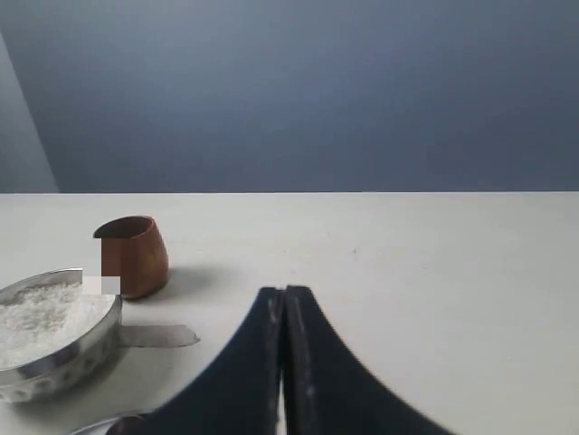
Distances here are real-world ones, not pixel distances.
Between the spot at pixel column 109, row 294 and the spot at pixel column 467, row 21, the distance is 71.5 centimetres.
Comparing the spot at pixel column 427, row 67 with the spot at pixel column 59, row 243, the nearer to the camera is the spot at pixel column 59, row 243.
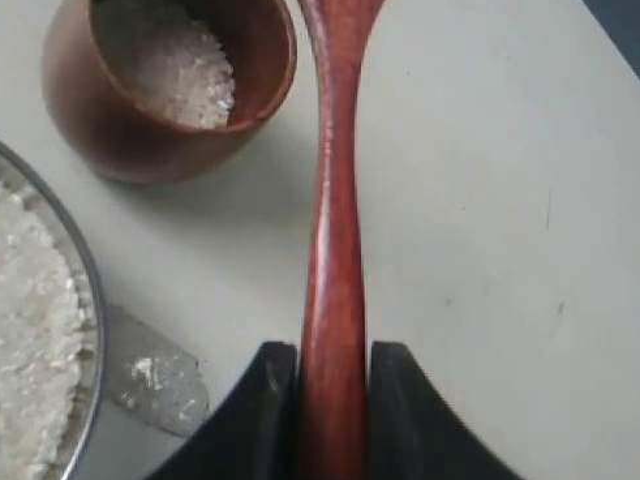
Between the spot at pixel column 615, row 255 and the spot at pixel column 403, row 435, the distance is 35.9 centimetres.
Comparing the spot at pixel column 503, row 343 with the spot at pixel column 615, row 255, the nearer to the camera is the spot at pixel column 503, row 343.
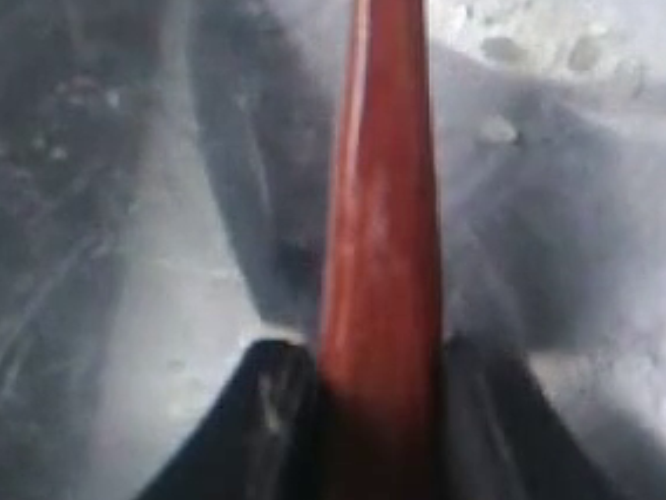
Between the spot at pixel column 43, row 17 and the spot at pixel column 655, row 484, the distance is 9.8 centimetres.
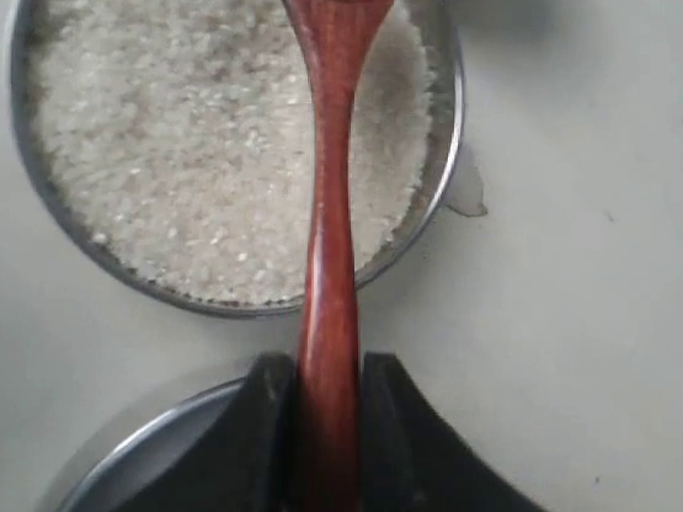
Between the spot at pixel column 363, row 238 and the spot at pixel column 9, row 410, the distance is 13.9 centimetres.
